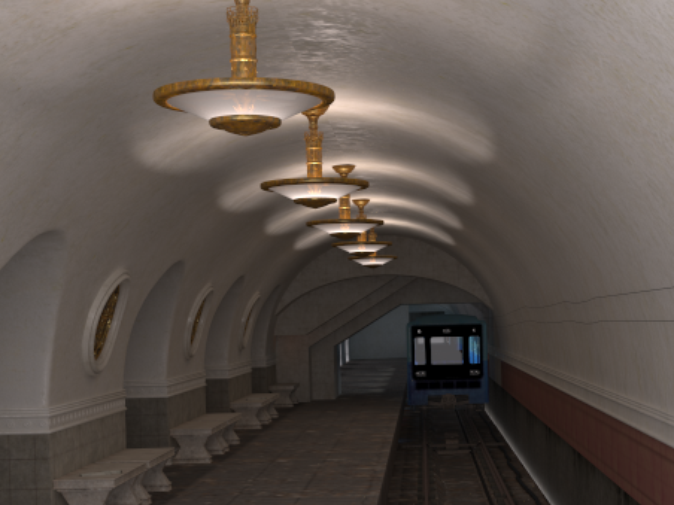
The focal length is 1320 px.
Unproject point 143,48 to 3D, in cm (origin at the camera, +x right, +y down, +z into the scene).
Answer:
(-128, -136, 906)

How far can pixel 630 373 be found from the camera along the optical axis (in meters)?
11.8

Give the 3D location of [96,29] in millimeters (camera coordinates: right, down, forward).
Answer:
(-1448, -1346, 8243)

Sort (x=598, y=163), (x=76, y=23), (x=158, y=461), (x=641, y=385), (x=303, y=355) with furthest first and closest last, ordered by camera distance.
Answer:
(x=303, y=355) → (x=158, y=461) → (x=641, y=385) → (x=598, y=163) → (x=76, y=23)

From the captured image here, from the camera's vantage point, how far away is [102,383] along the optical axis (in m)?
15.3

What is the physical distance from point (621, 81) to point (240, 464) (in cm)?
1291

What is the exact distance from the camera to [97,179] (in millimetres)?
11663

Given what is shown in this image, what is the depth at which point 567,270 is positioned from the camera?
46.7 ft

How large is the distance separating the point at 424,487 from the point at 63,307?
10.9 m

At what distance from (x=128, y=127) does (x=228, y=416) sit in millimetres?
11165

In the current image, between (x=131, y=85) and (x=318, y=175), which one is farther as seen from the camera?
(x=318, y=175)

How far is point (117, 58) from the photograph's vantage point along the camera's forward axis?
29.6 feet

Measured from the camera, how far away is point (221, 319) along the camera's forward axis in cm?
2495

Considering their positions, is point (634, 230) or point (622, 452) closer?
point (634, 230)

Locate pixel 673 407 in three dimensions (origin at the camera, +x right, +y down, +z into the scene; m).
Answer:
(2.56, 1.18, 9.87)

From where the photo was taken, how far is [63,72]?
8745mm

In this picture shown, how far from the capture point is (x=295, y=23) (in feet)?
29.6

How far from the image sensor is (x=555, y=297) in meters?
16.6

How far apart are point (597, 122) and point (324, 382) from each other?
2625 cm

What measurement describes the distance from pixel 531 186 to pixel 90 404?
5.54 m

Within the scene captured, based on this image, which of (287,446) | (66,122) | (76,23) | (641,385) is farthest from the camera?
(287,446)

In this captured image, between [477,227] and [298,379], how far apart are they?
1397cm

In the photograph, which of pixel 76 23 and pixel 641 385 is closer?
pixel 76 23
